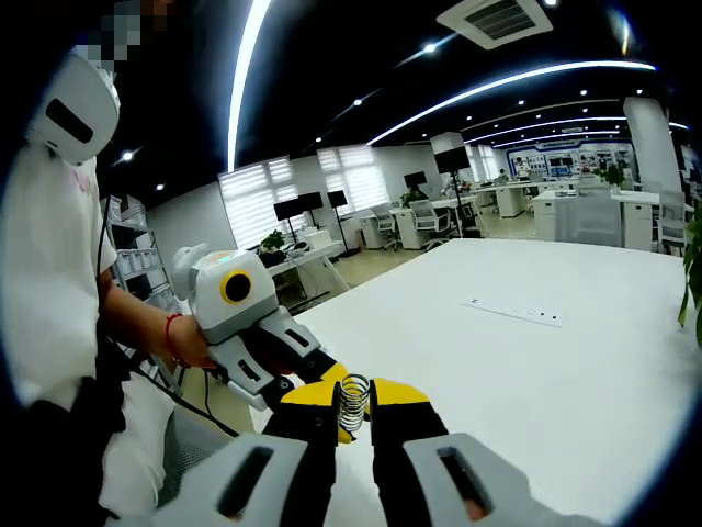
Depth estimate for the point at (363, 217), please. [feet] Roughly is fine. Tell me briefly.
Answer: Around 17 ft.
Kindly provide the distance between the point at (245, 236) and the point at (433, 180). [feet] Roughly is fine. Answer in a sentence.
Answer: It's about 17 ft.
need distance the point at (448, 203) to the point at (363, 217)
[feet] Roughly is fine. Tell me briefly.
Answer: Somewhere around 7 ft.
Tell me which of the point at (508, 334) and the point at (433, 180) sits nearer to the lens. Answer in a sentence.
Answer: The point at (508, 334) is the nearer one.
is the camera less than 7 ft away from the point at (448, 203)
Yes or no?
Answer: No.
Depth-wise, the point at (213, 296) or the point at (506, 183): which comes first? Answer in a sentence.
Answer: The point at (213, 296) sits closer.
